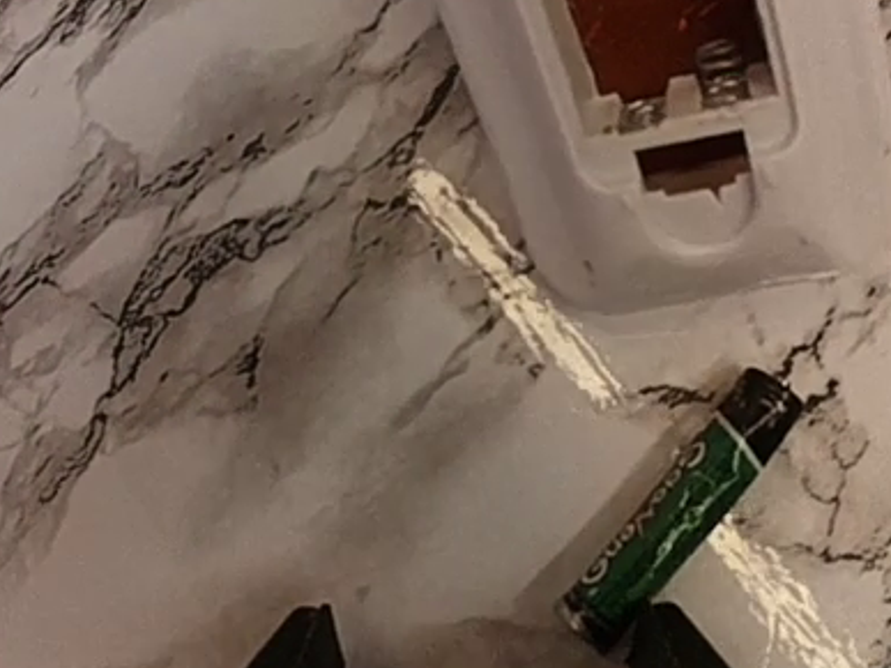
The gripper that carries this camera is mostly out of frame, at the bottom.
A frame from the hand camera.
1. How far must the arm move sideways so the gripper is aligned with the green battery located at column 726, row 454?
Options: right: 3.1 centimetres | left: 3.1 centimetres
right: 3.1 centimetres
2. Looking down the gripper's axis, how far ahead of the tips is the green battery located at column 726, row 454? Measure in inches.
0.5 inches
